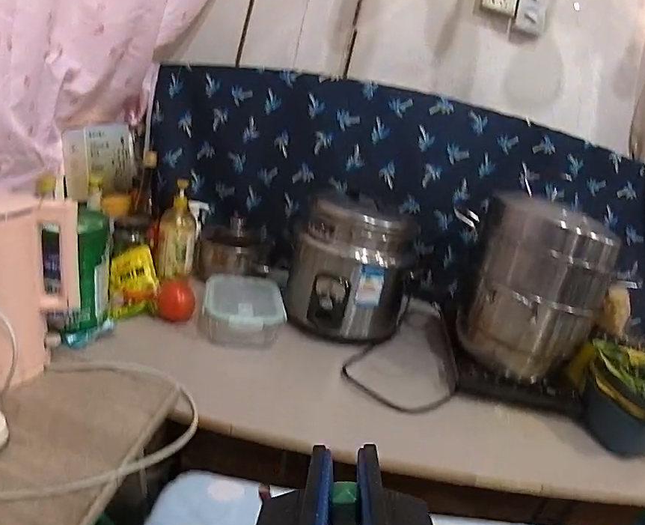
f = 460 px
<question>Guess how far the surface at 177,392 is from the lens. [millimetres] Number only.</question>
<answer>606</answer>
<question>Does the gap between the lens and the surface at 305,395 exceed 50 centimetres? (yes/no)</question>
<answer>Yes.</answer>
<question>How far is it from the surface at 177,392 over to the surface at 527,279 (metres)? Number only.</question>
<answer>0.583</answer>
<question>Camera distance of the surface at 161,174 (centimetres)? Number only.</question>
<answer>114.0</answer>
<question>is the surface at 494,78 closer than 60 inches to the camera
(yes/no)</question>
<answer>Yes.</answer>
